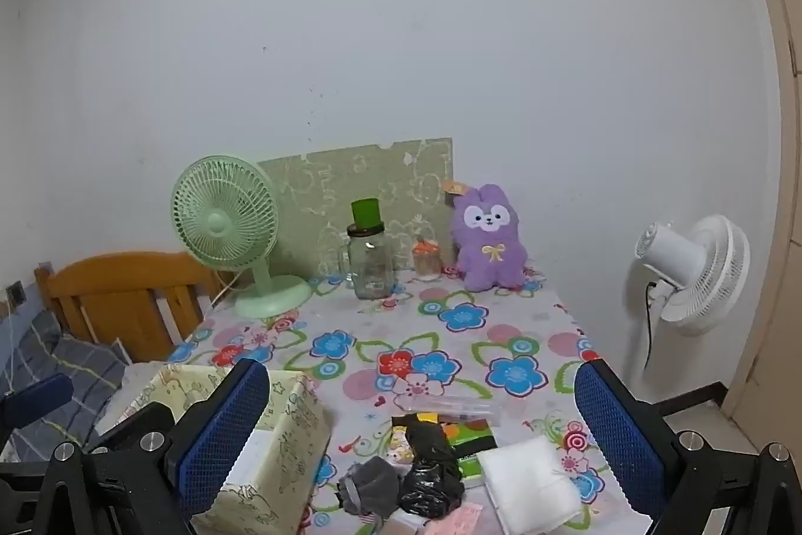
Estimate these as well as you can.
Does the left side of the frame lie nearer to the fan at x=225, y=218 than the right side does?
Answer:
Yes.
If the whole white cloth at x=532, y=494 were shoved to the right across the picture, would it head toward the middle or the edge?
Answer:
The edge.
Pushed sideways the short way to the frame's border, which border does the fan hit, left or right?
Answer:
Left.
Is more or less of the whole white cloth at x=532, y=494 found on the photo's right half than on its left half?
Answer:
More.
